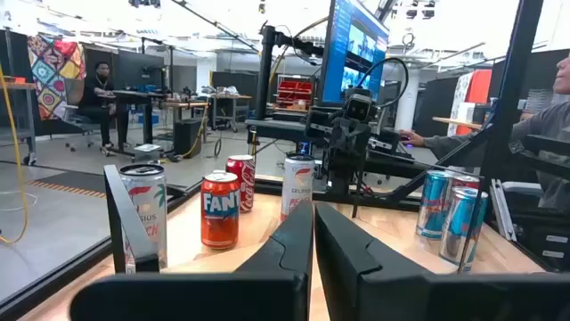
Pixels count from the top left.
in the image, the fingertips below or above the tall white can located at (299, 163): below
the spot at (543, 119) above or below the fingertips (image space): above
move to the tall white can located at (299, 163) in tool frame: 0.010 m to the right, 0.121 m down, 0.387 m forward
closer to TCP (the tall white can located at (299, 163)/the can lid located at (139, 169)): the can lid
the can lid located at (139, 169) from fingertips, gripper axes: 0.204 m to the left, 0.081 m down, 0.252 m forward
